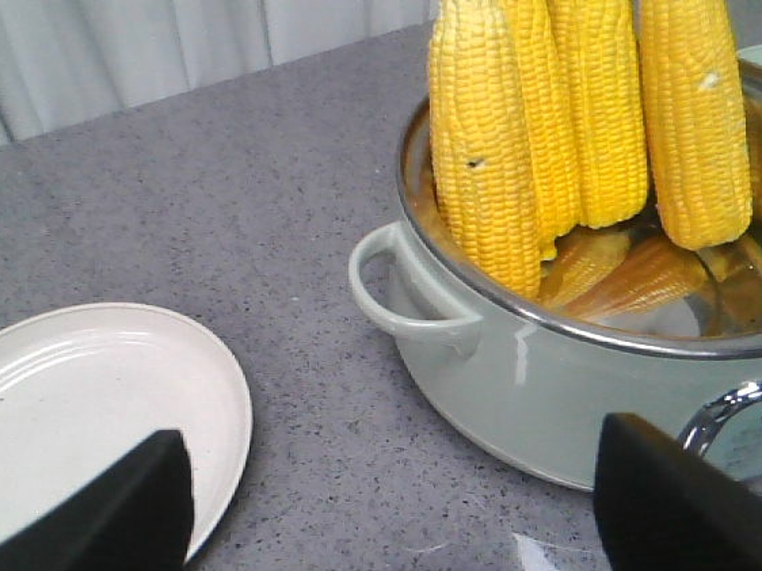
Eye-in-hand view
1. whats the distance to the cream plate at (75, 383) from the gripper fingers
about 33.9 cm
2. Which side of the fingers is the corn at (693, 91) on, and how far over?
16.0 cm to the right
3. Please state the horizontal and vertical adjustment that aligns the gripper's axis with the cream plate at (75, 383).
18.2 cm to the left, 12.5 cm down
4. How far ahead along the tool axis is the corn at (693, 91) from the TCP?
about 25.5 cm
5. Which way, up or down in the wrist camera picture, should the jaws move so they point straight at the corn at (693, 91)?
up
